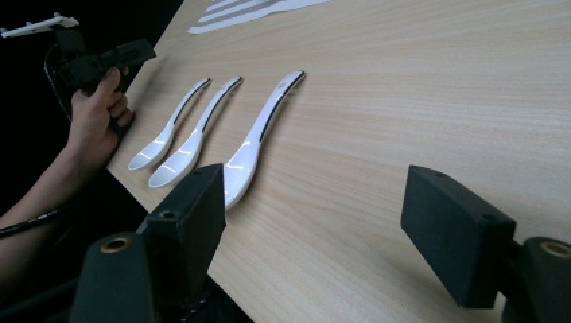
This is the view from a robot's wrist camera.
1. Guess how far point (509, 42) is from the lens.
Around 0.139 m
2. Guess how far point (492, 304) is from the lens.
Around 0.069 m
3. Guess how far point (216, 199) is from the lens.
Around 0.092 m
4. Guess how far point (500, 203) is from the lens.
Around 0.113 m
5. Guess how far point (372, 295) is from the lens.
Around 0.128 m
6. Guess how far point (480, 81) is from the lens.
Around 0.140 m
7. How far from point (509, 42) is point (492, 304)?
Around 0.130 m
